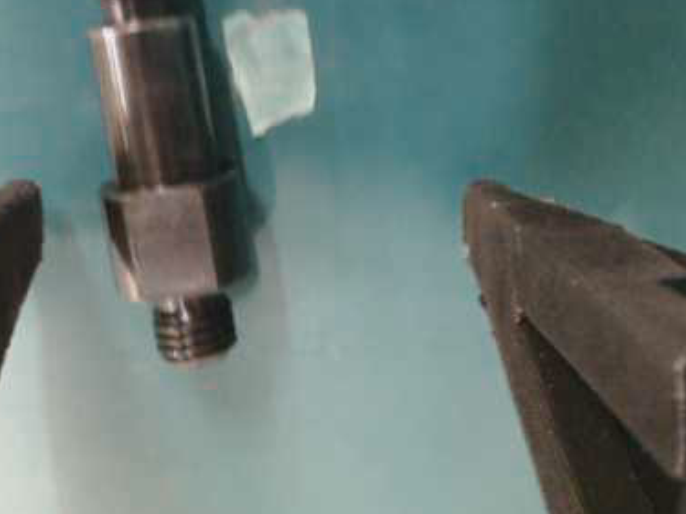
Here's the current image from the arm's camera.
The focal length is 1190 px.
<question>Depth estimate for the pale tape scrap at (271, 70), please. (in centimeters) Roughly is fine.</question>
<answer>approximately 15 centimeters</answer>
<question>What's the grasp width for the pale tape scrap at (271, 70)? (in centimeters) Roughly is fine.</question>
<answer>approximately 1 centimeter</answer>
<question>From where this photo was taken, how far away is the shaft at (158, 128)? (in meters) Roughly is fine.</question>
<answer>approximately 0.14 meters</answer>
